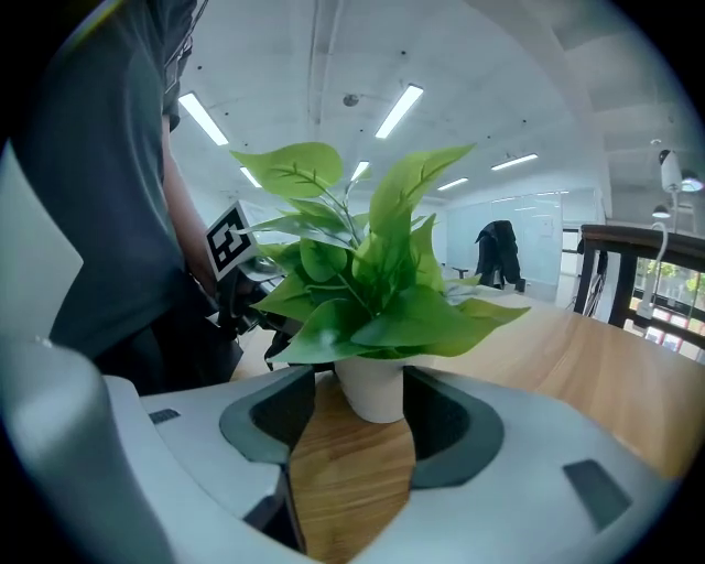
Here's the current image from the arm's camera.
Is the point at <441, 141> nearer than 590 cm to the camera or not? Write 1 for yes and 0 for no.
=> 1
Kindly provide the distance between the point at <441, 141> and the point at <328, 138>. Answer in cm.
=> 265.5 cm.
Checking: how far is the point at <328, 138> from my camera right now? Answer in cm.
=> 293.6 cm.
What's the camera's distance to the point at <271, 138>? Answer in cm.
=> 246.1 cm.
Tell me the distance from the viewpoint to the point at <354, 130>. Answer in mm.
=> 2756 mm.
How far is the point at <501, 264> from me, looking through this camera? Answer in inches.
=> 55.8 in.
